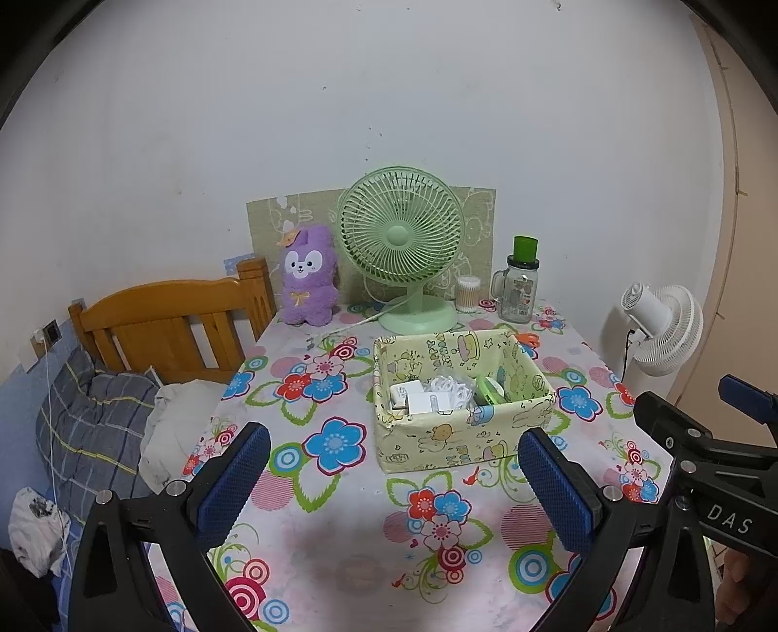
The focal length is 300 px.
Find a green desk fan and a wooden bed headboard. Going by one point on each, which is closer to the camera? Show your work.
Green desk fan: pixel (401, 222), depth ≈ 44.6 cm
Wooden bed headboard: pixel (147, 317), depth ≈ 69.4 cm
Comparison: 44.6 < 69.4
Closer: green desk fan
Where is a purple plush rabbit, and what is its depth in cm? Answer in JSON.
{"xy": [309, 297], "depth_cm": 62.2}
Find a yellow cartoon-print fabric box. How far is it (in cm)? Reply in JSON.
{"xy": [455, 437], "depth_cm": 28.8}
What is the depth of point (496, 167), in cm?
58.5
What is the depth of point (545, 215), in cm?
64.2
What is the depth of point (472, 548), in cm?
23.8
